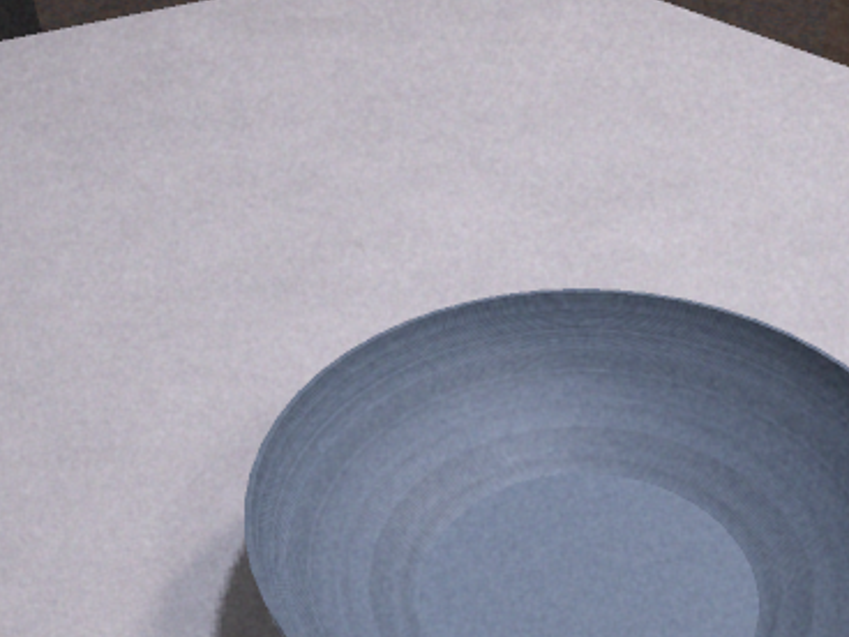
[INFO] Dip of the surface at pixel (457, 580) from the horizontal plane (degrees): 0
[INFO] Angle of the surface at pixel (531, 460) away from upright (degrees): 61
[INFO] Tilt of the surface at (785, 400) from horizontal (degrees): 54
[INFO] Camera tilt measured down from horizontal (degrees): 33
